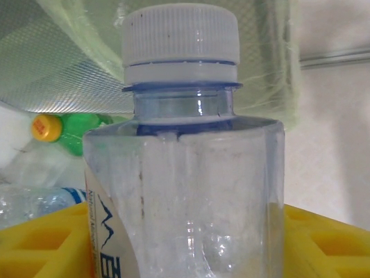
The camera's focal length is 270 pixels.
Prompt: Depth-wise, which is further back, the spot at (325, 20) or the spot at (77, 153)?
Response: spot at (325, 20)

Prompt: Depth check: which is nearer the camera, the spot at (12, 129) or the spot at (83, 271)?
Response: spot at (83, 271)

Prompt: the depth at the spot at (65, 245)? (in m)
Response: 0.065

